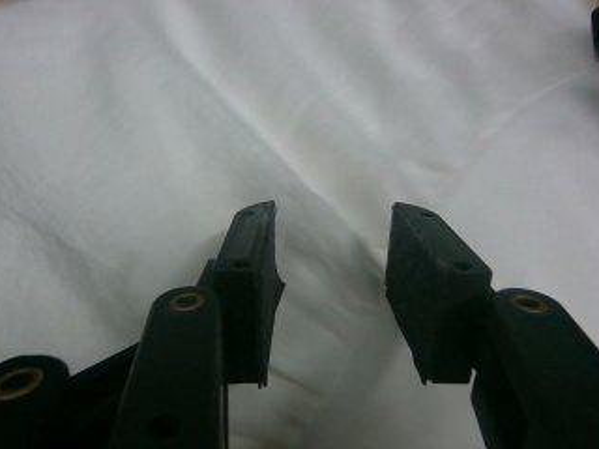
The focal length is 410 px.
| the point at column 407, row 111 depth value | 8.0 inches |
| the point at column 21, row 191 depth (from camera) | 6.7 inches |
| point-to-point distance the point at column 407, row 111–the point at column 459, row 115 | 1.1 inches |
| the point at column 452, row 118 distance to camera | 8.1 inches |
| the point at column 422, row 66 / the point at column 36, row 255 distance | 8.1 inches |
